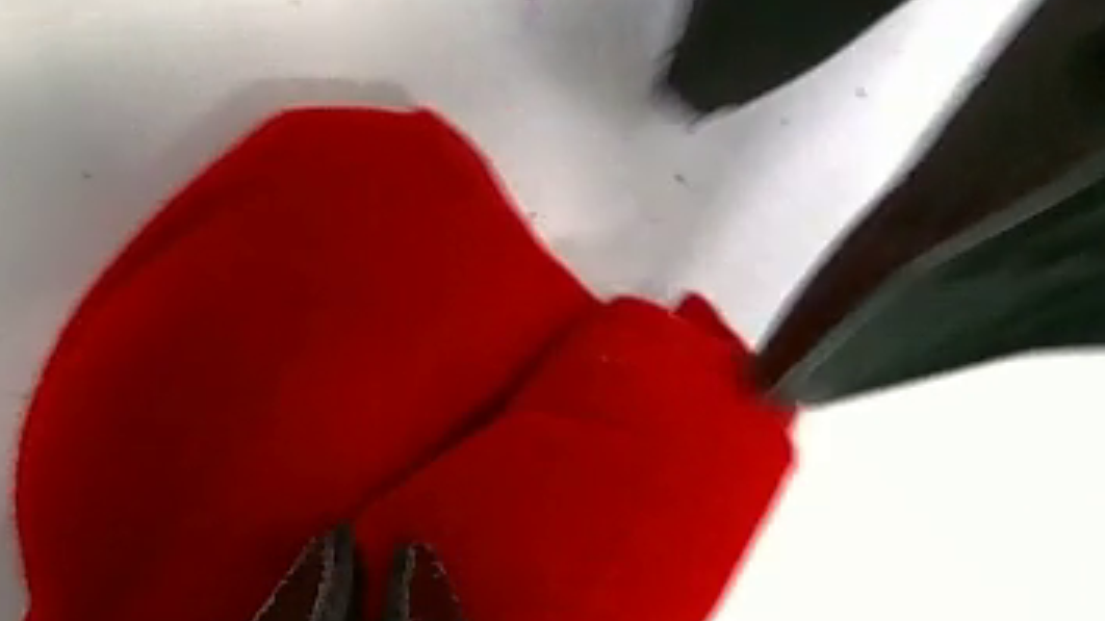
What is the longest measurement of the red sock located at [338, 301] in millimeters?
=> 76 mm
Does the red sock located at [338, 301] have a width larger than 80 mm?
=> no
